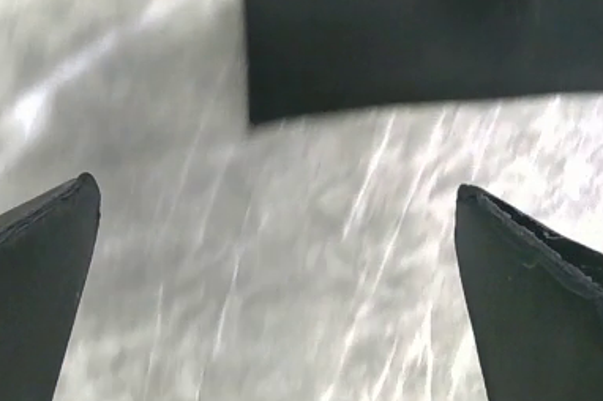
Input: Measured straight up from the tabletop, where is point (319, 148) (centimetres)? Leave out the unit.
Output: 0.0
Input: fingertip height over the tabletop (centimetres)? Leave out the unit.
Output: 10.6
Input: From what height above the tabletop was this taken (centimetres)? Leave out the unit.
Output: 23.5
